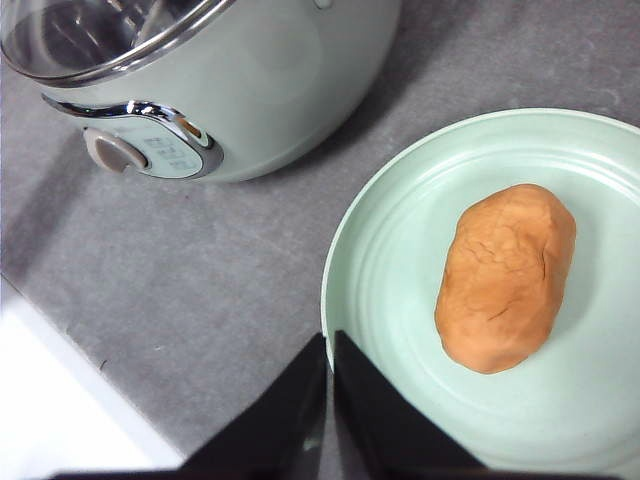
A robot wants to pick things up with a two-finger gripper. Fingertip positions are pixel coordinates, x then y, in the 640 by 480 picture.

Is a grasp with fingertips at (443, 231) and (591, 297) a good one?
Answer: Yes

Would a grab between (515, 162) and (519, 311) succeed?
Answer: No

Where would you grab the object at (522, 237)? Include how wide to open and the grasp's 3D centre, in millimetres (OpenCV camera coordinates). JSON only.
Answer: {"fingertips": [[431, 266], [589, 301]], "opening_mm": 72, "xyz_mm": [85, 21, 220]}

